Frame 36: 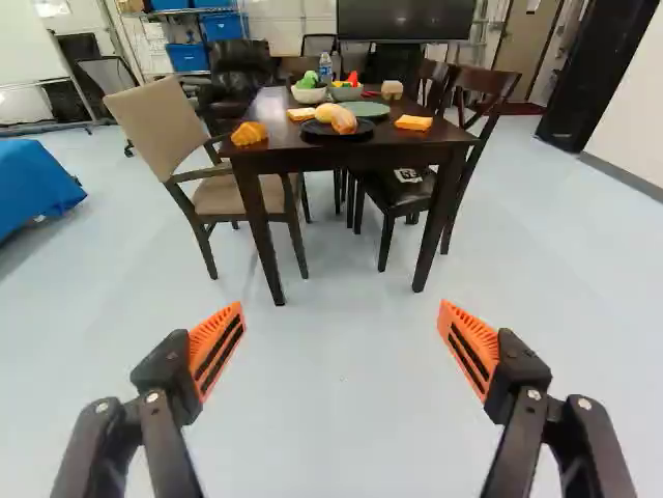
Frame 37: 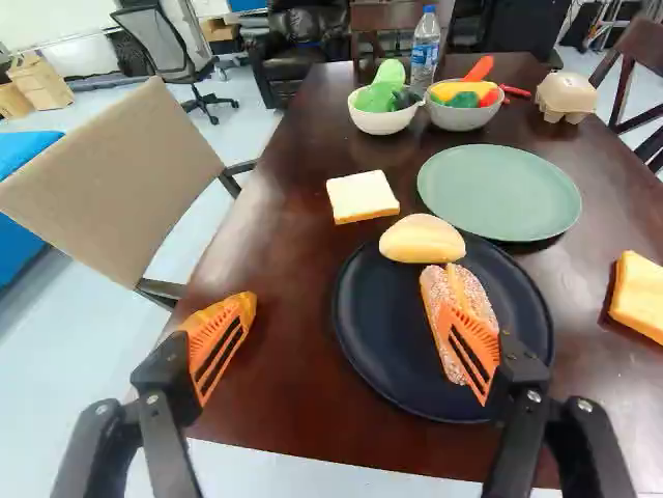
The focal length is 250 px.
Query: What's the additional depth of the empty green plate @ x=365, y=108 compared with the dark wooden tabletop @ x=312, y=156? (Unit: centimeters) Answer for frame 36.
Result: About 30.0cm
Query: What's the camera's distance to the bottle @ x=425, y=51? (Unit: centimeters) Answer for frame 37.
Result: About 56.1cm
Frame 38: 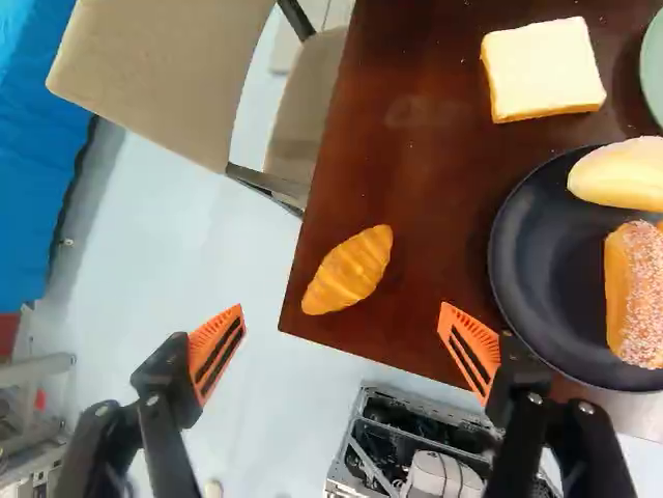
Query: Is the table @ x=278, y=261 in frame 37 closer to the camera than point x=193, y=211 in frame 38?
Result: Yes
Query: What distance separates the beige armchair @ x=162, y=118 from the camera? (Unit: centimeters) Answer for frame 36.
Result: About 92.5cm
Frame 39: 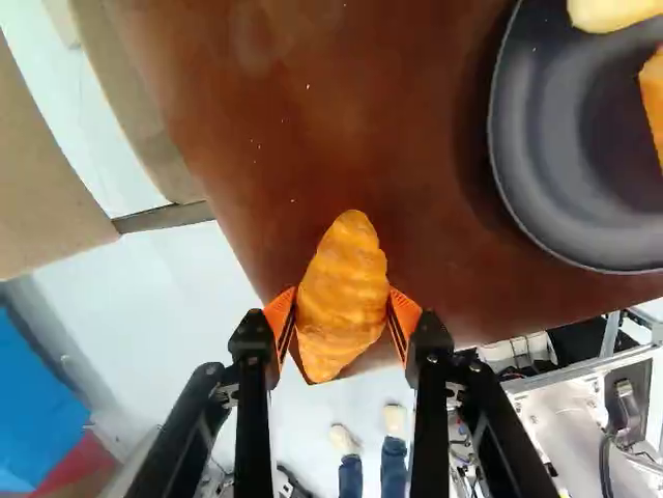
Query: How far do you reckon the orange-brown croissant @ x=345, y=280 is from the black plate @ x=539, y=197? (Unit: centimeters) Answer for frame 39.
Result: About 16.8cm
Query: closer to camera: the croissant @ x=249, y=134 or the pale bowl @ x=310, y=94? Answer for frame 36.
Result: The croissant
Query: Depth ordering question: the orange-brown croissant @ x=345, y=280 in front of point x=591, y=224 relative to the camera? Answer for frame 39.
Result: Yes
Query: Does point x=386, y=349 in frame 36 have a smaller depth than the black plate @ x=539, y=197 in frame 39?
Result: No
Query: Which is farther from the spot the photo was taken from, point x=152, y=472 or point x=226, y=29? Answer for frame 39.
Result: Point x=226, y=29
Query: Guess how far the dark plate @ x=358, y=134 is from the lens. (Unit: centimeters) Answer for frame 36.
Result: About 77.5cm
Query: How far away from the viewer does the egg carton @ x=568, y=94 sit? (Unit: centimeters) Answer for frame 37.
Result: About 51.6cm
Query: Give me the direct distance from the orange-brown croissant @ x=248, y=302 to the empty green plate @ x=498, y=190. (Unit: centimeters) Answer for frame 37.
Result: About 44.0cm
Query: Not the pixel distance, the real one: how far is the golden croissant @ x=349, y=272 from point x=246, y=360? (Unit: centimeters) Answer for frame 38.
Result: About 111.4cm
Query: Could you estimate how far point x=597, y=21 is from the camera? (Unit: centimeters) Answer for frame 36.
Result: About 217.6cm
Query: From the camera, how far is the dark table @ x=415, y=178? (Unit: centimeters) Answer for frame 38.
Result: About 31.6cm
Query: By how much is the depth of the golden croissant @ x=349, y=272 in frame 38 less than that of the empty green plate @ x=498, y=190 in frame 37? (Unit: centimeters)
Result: 14.5cm
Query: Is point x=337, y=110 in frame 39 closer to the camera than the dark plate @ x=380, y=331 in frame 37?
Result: Yes
